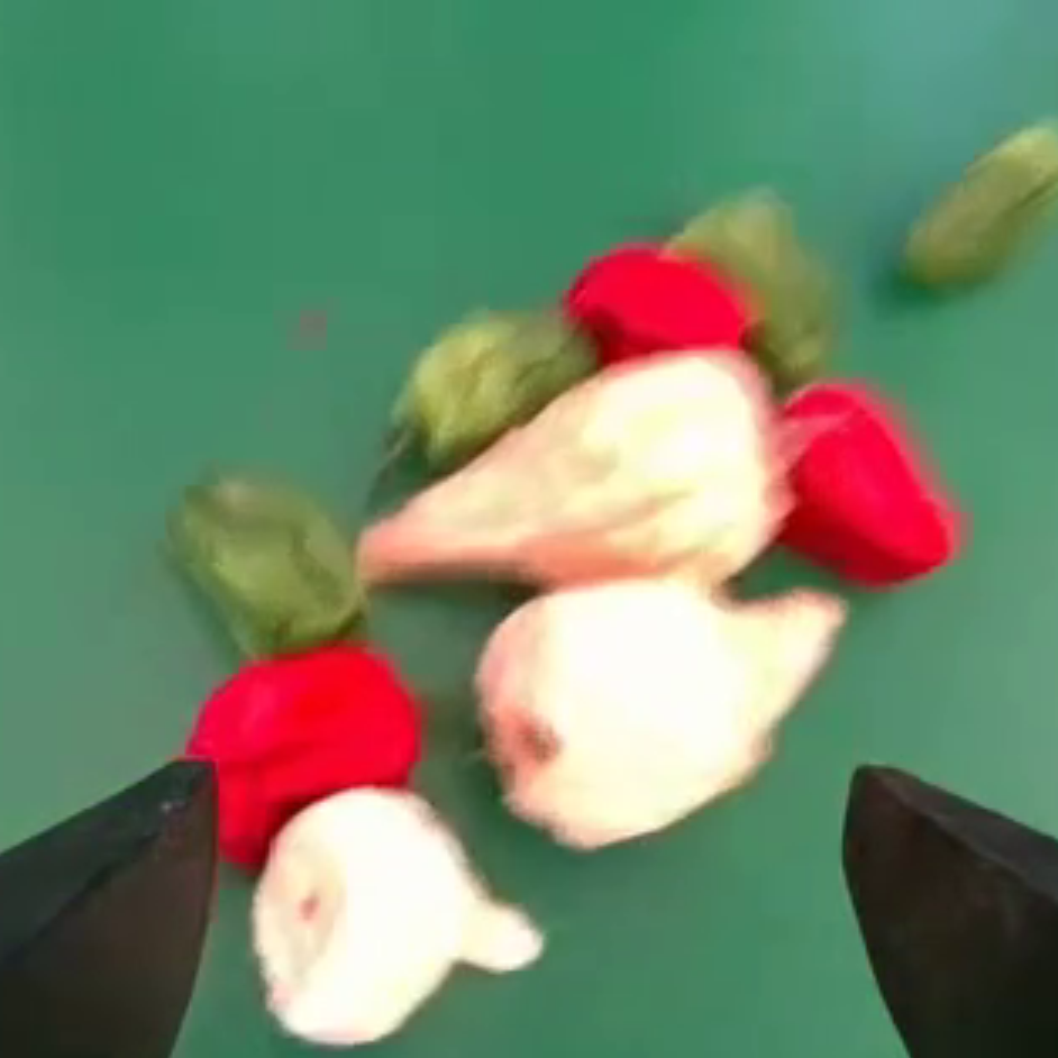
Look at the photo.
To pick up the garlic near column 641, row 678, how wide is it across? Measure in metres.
I'd say 0.03 m.

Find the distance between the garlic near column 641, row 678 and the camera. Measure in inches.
Approximately 6 in.

